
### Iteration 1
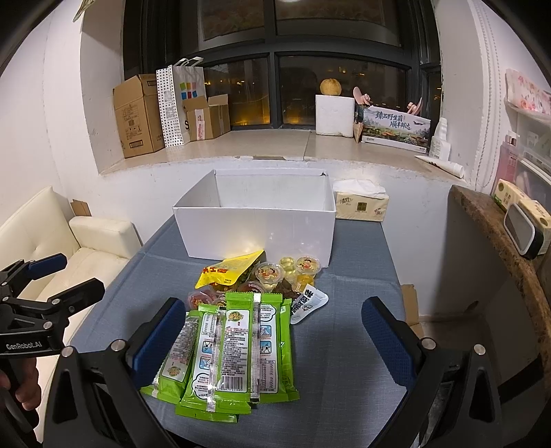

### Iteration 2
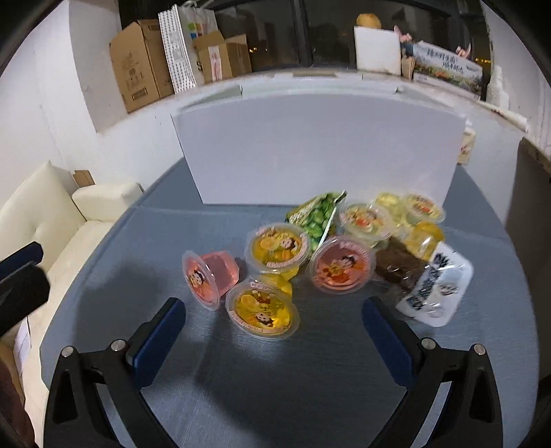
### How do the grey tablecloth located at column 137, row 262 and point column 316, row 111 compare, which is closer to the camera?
Point column 316, row 111.

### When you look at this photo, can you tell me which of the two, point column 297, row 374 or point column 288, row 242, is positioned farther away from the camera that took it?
Point column 288, row 242.

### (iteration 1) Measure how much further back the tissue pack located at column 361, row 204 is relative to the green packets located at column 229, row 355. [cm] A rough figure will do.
26 centimeters.

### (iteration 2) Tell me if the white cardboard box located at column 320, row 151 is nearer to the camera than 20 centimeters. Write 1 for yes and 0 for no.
1

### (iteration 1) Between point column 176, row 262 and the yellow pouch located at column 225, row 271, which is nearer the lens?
The yellow pouch located at column 225, row 271.

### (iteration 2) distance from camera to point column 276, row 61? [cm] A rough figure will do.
71 centimeters.

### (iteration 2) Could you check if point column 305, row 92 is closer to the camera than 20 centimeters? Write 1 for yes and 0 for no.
1

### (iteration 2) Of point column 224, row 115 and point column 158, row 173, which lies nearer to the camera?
Point column 224, row 115.

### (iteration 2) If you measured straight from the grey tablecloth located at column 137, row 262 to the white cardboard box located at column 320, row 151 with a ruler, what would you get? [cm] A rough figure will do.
22 centimeters.

